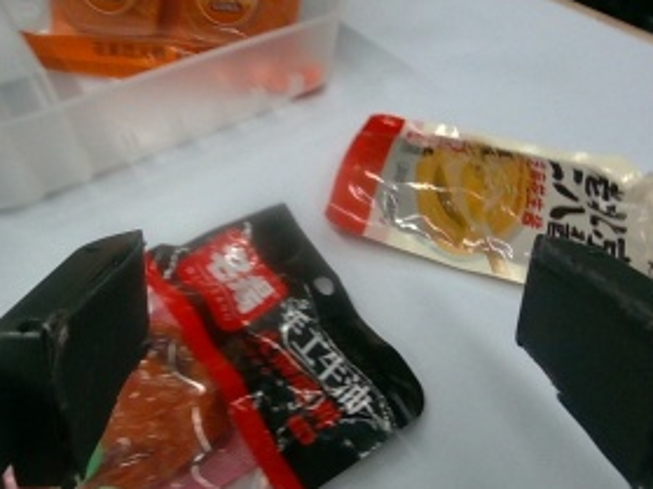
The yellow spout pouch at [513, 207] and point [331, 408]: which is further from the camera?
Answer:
The yellow spout pouch at [513, 207] is the more distant one.
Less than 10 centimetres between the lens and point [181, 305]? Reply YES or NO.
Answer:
NO
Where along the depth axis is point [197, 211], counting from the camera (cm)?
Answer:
About 24.2 centimetres.
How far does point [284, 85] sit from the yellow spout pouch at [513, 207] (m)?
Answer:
Looks like 0.142 metres.
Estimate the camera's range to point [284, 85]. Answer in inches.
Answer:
11.3 inches, roughly.
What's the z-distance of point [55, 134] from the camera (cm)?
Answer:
I'd estimate 21.8 centimetres.
